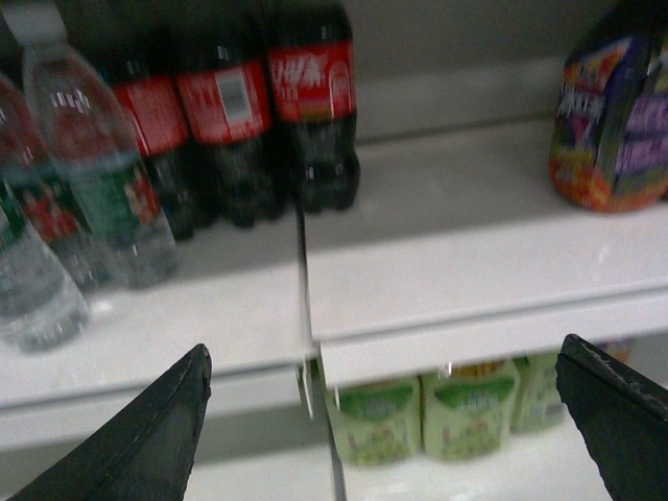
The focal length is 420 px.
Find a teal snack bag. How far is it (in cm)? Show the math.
Position in the image: (374, 420)
Edges: (332, 432), (419, 416)
Apparent size = sqrt((419 - 332)^2 + (432 - 416)^2) = 88 px
Real size: about 9.4 cm
Distance from the camera = focal length * real size / apparent size = 420 * 9.4 / 88 = 44.9 cm
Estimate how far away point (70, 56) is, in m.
0.29
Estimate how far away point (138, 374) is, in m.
0.30
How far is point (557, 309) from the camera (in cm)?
30.5
